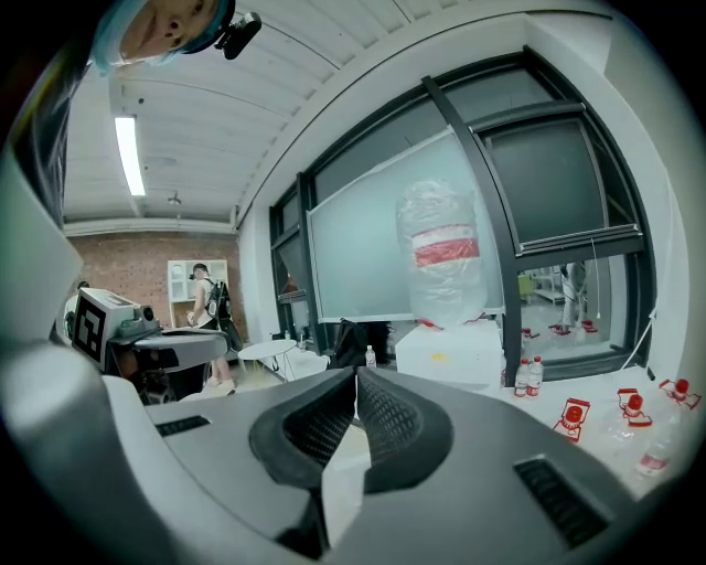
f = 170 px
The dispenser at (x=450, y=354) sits 42 centimeters from the camera.
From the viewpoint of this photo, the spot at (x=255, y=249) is 249 centimeters away.
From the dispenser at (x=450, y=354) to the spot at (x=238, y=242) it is 408 centimeters.
